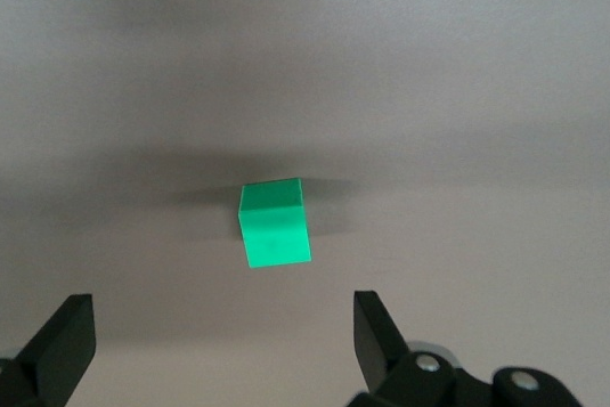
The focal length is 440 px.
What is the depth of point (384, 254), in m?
0.28
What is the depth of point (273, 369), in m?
0.32
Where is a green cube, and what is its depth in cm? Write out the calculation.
Pixel: (271, 218)
Edges: (267, 182), (278, 265)
Apparent span = √((278 − 267)² + (265 − 182)²) = 84 px
Physical span ≈ 4.8 cm
Distance = focal length × physical span / apparent span = 440 × 4.8 / 84 = 25.1 cm
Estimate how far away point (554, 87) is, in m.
0.24
